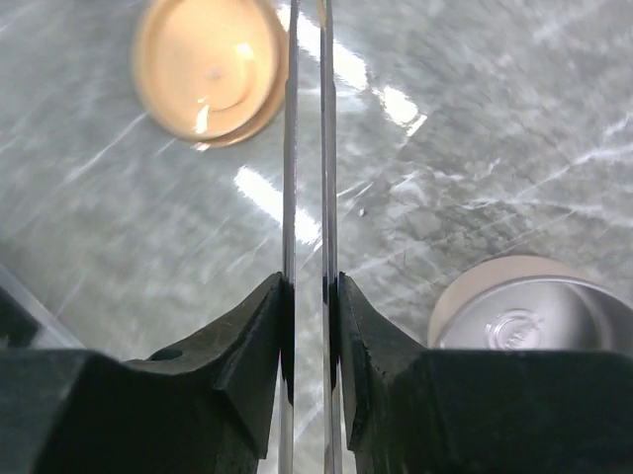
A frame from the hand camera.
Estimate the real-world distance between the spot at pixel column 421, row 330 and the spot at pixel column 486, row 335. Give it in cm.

4.2 cm

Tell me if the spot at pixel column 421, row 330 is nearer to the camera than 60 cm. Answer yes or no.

Yes

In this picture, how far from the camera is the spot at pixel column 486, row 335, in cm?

25.5 cm

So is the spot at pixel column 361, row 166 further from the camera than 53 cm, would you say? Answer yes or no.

No

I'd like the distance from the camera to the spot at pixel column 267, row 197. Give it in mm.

283 mm

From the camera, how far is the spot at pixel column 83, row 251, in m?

0.330 m

